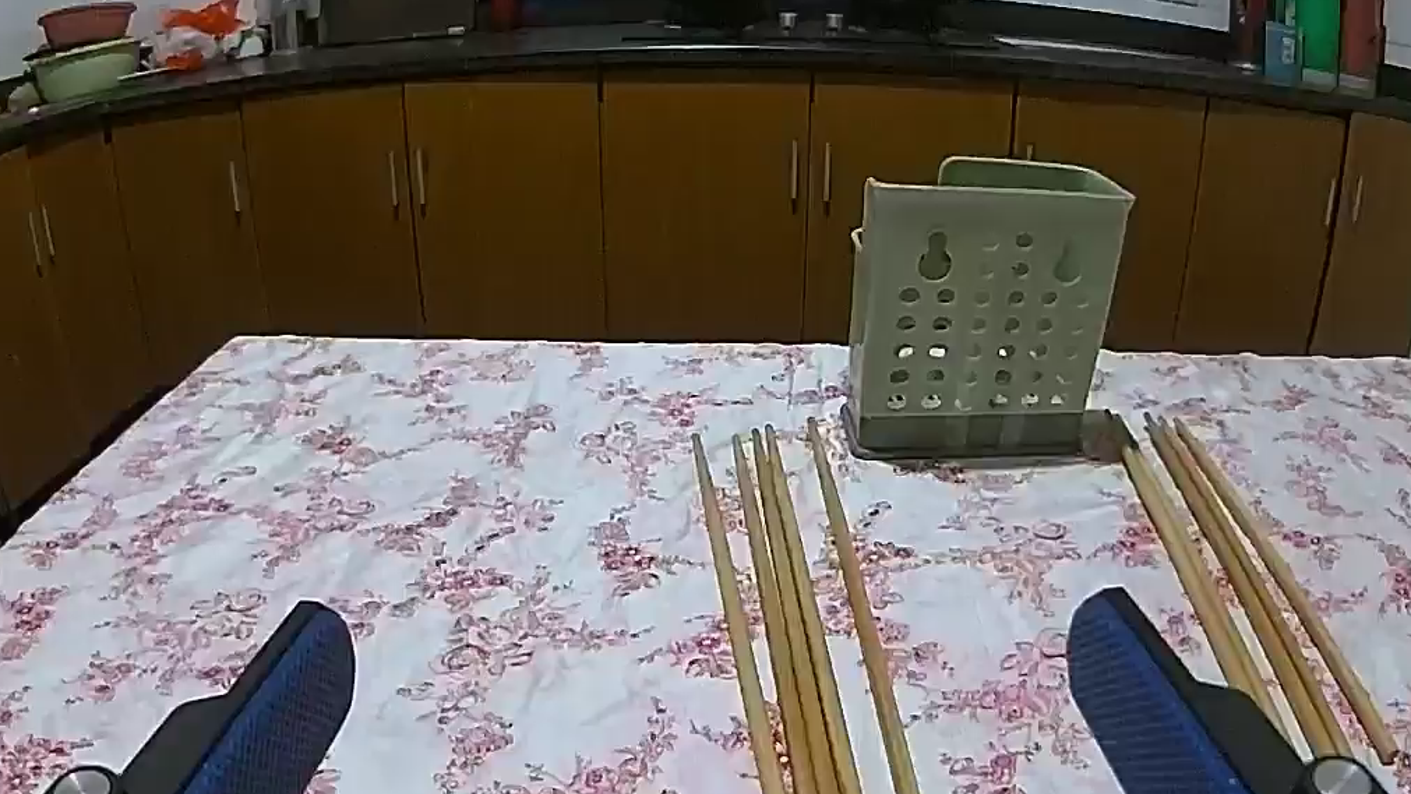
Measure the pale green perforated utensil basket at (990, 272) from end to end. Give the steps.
Physical span ≈ 15.5 cm
Opposite edges: (981, 455), (996, 159)
Span in the image = sqrt((996 - 981)^2 + (455 - 159)^2) = 296 px
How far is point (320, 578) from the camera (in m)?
0.329
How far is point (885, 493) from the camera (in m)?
0.399
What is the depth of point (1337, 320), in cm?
157.2
